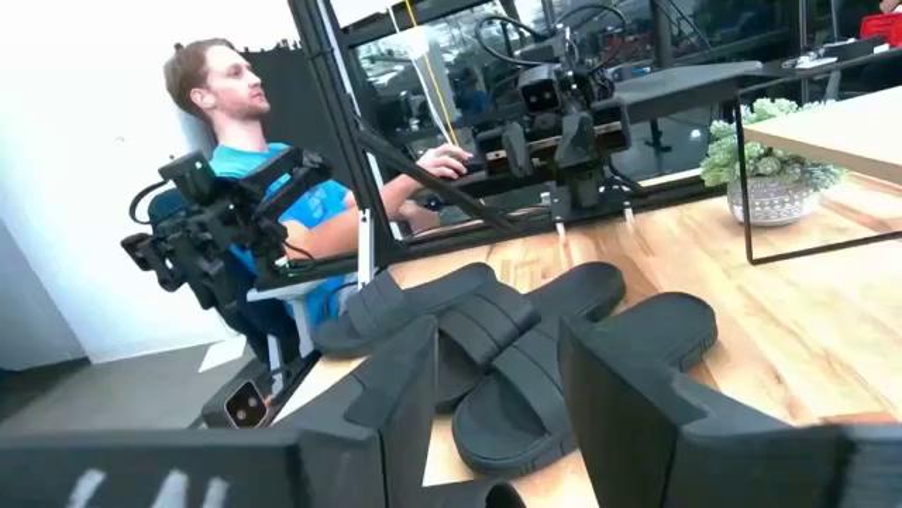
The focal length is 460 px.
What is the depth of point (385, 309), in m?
0.522
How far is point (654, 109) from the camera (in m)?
0.983
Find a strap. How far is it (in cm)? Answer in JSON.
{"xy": [493, 316], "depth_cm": 41.2}
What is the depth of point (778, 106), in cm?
52.3
